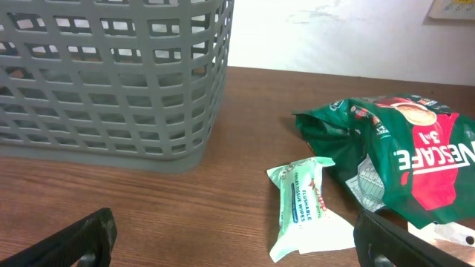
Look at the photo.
In this wrist-cam shot, is the bag seen at column 396, row 140 on the left or the right side of the fingers? Right
Along the approach axis only, how far from the fingertips to the bag seen at column 396, row 140, in cm? 16cm
